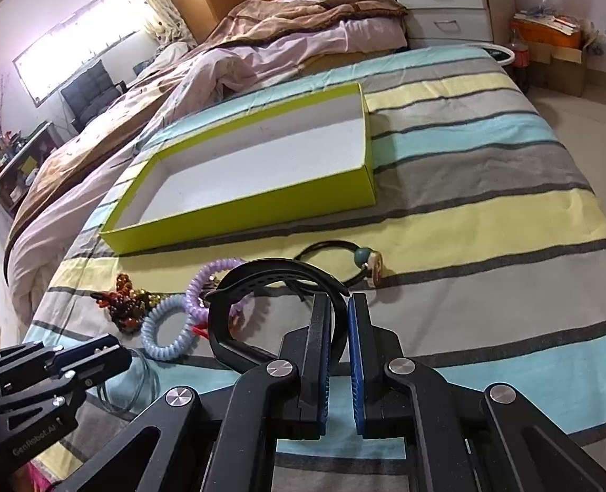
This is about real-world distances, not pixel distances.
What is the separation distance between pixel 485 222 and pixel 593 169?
37.89 inches

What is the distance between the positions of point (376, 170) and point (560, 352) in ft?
0.607

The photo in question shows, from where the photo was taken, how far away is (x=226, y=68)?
0.831 meters

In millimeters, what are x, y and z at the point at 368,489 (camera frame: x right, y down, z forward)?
(25, 108, 111)

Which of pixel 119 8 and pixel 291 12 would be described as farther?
pixel 119 8

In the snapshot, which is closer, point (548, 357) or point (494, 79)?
point (548, 357)

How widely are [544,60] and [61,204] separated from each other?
1746 millimetres

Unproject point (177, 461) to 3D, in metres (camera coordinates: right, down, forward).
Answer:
(-0.025, 0.042, 0.050)

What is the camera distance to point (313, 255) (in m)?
0.216

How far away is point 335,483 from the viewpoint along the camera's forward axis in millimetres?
118

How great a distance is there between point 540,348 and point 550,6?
156.2cm

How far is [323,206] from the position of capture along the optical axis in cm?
22.7

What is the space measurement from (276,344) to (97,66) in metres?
2.981

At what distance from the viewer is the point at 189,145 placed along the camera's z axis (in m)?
0.377

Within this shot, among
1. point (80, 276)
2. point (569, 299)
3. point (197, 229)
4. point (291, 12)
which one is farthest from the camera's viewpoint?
point (291, 12)

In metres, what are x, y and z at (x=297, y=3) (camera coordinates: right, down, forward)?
(-0.066, -1.332, 1.434)

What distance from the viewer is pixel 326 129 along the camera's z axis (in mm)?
315

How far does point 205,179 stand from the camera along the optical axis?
1.121 ft

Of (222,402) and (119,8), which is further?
(119,8)

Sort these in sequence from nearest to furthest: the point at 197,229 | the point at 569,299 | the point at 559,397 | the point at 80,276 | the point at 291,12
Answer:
the point at 559,397
the point at 569,299
the point at 197,229
the point at 80,276
the point at 291,12

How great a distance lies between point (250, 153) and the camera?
342 millimetres

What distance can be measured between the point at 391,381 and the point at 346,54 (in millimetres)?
1191

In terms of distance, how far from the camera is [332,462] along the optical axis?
0.411ft
